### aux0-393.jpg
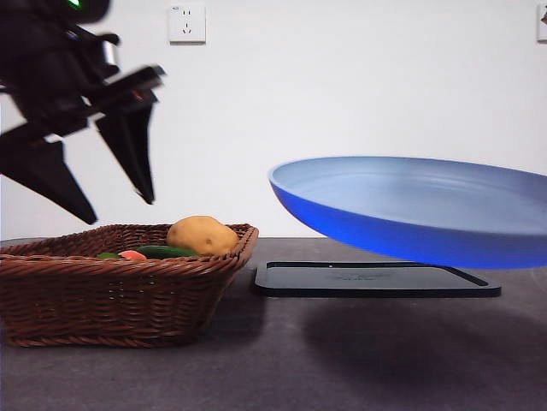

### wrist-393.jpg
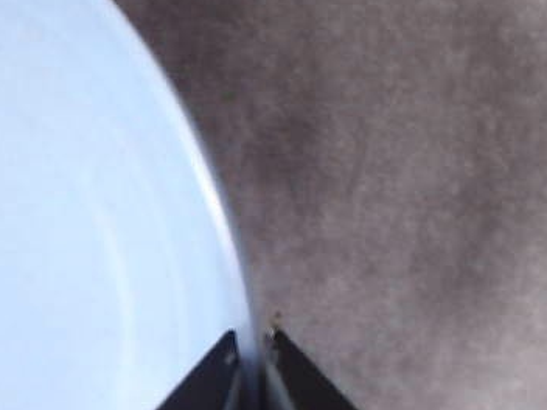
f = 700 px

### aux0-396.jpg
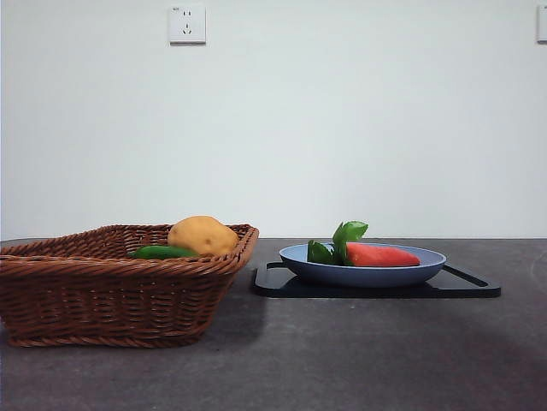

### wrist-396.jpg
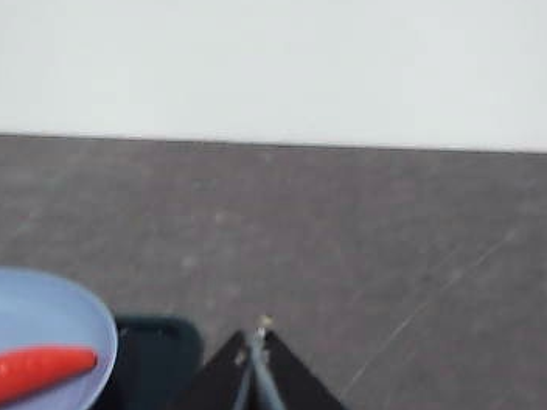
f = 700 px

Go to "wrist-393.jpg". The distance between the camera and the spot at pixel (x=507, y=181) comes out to 215 mm.
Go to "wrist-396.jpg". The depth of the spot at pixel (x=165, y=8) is 740 mm.
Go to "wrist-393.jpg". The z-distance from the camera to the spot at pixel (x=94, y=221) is 158 mm.
